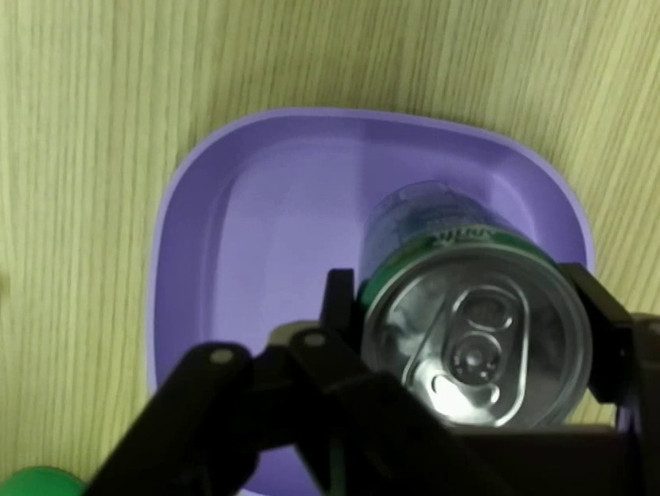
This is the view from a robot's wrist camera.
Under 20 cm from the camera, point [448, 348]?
yep
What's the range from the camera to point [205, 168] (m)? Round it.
0.26
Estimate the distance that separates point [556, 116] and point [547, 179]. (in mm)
28
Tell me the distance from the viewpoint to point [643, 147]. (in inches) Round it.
10
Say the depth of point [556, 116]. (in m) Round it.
0.25
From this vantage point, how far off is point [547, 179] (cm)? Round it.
24
